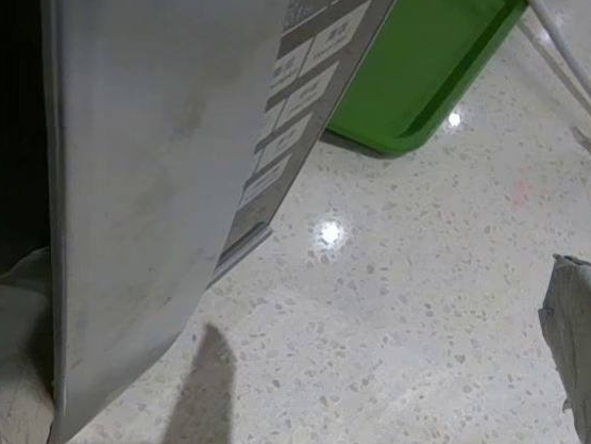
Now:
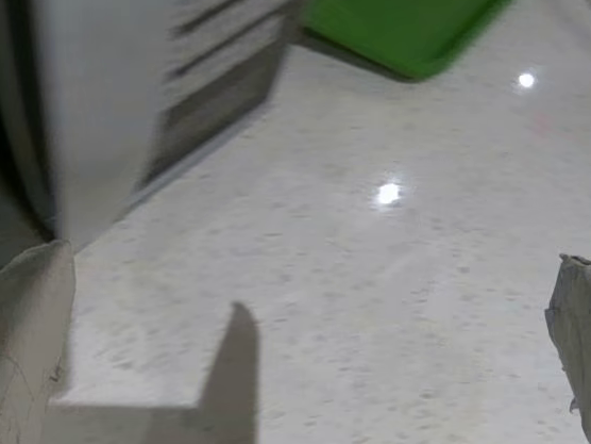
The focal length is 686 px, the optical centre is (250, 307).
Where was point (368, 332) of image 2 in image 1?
[369, 437]
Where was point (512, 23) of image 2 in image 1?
[482, 92]
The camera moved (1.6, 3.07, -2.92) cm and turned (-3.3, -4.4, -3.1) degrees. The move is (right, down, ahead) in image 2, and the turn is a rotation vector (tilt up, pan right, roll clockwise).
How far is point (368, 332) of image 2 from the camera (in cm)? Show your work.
In image 1: (369, 437)
Lens distortion: small
With the camera's turn undone = (369, 437) rotated by (3.3, 4.4, 3.1) degrees = (416, 406)
Parallax in y = 406 - 332 = 74 px
Pixels from centre = 406 - 307 = 99 px
Depth = (focal length · move down - pixels from centre · move ahead) / parallax = (686 · 3.07 - 99 · (-2.92)) / 74 = (2106.02 - (-289.08)) / 74 = 2395.1 / 74 = 32.4 cm
